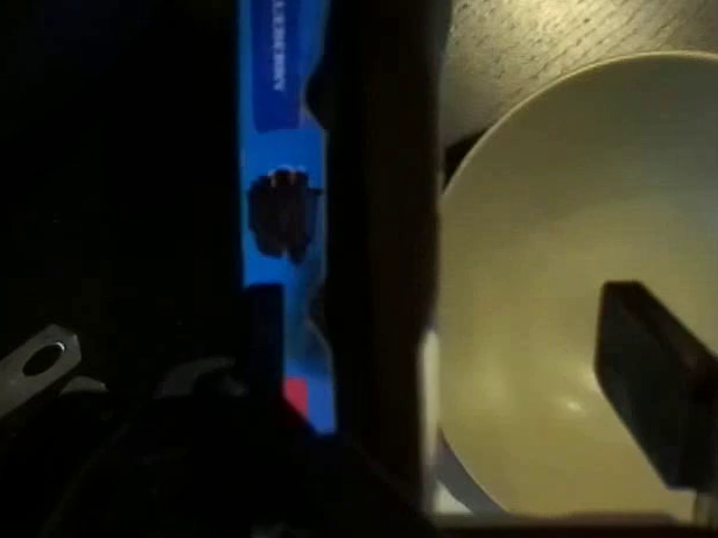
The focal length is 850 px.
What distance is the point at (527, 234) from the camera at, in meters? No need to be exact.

0.32 meters

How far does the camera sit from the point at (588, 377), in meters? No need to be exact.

0.33 meters

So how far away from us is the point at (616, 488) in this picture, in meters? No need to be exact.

0.31 meters

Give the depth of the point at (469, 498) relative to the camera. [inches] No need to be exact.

12 inches

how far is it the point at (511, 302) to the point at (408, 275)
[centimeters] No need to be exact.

17 centimeters

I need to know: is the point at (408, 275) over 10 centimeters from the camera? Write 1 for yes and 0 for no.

1

